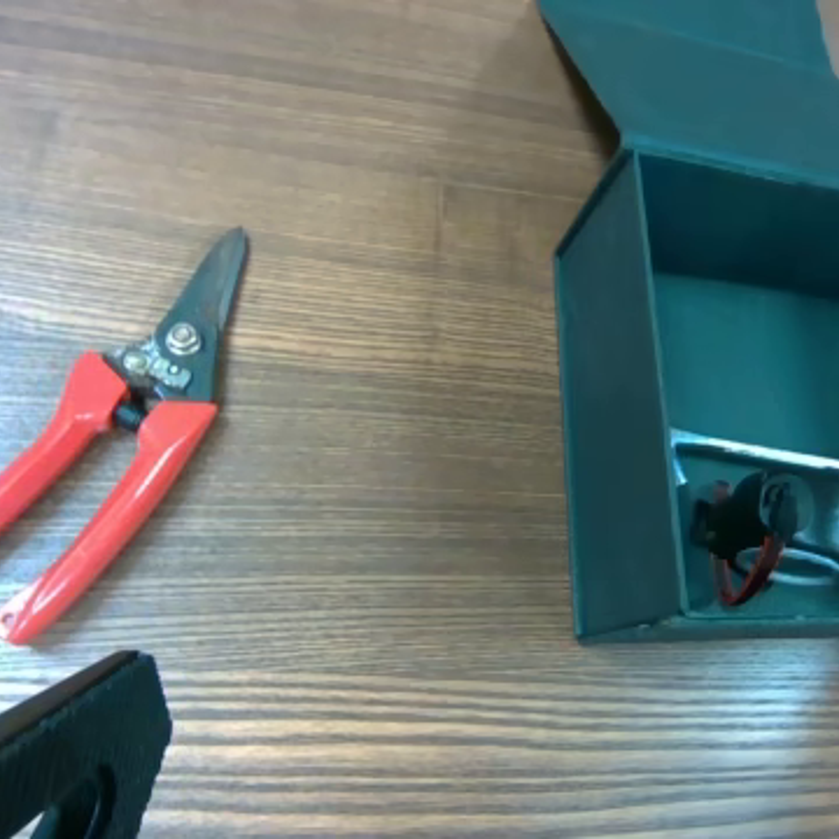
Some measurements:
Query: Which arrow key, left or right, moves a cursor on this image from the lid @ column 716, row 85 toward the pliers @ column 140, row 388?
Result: Left.
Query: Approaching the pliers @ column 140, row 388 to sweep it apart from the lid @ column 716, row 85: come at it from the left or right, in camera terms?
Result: Right.
